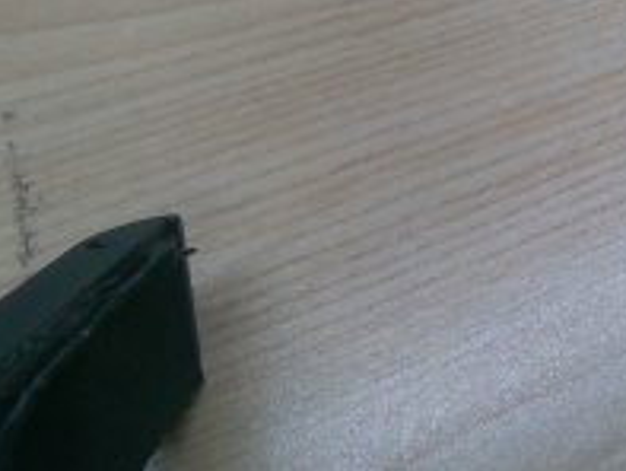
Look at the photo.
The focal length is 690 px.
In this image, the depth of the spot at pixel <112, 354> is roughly 7.4 cm.
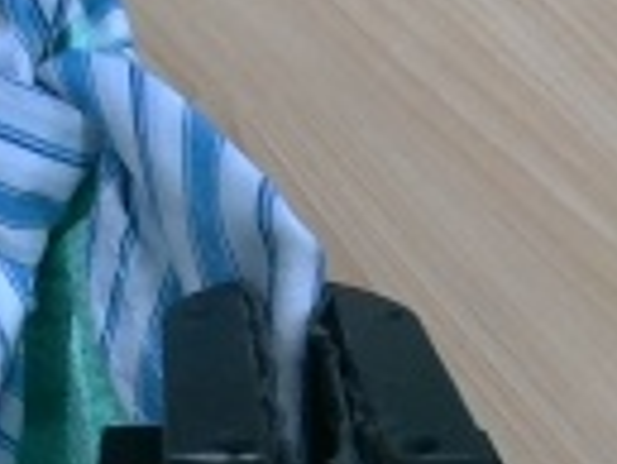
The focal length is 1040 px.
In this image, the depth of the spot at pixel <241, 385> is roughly 7.8 cm.
